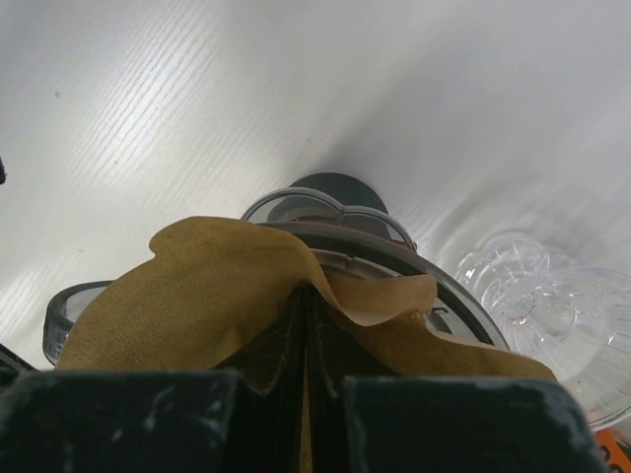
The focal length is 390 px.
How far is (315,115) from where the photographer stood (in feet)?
0.875

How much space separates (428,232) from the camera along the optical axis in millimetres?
283

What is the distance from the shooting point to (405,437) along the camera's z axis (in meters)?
0.030

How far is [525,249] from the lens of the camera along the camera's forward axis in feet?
0.922

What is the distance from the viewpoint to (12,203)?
0.991ft

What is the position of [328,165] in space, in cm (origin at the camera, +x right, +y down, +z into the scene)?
(1.0, -5.3, 27.5)

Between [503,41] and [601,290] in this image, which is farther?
[601,290]

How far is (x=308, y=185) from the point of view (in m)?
0.277

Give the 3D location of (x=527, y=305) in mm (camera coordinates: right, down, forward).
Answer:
(162, 50, 292)

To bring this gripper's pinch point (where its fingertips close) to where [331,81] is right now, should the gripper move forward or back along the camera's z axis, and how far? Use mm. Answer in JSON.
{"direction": "forward", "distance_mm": 111}

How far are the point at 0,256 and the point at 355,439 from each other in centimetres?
38.8

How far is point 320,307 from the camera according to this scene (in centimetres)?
11.5

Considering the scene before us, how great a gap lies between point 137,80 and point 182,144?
0.053 metres

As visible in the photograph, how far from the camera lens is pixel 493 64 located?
25.0cm

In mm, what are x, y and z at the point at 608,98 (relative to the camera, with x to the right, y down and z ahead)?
(192, -93, 250)

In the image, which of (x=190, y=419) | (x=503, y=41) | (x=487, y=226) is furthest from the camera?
(x=487, y=226)

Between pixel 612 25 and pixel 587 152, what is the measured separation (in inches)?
3.04

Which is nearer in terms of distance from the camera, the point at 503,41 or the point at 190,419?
the point at 190,419

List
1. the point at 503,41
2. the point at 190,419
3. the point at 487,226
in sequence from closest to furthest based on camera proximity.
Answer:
1. the point at 190,419
2. the point at 503,41
3. the point at 487,226

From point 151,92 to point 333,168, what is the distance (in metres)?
0.140

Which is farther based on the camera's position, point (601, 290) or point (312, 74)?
point (601, 290)

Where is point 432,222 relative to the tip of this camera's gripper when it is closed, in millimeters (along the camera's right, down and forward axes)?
(89, -33, 132)

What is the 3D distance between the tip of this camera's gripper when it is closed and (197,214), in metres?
0.172

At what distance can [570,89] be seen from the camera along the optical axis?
0.821 ft

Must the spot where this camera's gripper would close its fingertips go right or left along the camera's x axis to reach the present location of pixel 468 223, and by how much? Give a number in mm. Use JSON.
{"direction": "right", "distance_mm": 115}

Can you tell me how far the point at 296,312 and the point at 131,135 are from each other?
9.22 inches

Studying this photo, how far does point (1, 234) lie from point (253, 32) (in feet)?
0.847
